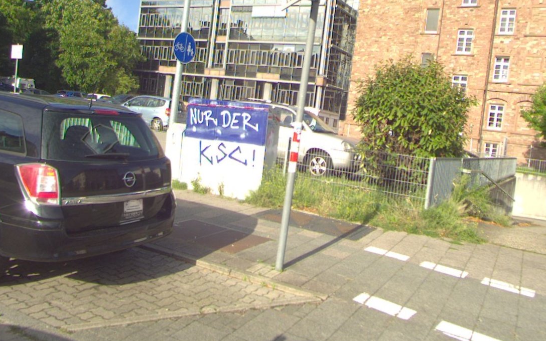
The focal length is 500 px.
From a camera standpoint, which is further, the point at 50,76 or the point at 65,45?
the point at 50,76

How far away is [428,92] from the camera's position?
9.44 m

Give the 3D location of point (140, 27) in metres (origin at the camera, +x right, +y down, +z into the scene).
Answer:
(-16.47, -17.16, 60.39)

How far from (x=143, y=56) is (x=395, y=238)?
53.3 meters

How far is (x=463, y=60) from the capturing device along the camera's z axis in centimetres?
4099

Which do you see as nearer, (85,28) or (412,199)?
(412,199)

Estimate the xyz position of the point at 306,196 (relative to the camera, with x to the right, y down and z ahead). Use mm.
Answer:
(562, 412, 8426)

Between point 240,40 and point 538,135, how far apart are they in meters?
31.6

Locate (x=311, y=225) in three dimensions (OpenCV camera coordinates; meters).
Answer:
(0.56, 0.75, 7.21)

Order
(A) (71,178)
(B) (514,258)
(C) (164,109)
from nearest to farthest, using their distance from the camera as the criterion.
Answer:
(A) (71,178) < (B) (514,258) < (C) (164,109)

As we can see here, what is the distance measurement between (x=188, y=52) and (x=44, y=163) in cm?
657

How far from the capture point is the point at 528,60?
39.1 metres

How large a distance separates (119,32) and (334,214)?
170 ft

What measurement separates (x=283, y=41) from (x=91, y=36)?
65.1ft

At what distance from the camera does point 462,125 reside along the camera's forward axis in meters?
9.27

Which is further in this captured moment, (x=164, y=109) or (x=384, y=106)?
(x=164, y=109)

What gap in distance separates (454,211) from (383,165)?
8.02 ft

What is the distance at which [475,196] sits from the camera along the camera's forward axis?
33.1 ft

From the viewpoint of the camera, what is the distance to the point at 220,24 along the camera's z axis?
55128 mm

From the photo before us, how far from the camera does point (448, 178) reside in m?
8.88

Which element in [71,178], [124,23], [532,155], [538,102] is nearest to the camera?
[71,178]

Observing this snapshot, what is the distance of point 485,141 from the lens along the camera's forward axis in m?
40.9

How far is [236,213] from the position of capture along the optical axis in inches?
291
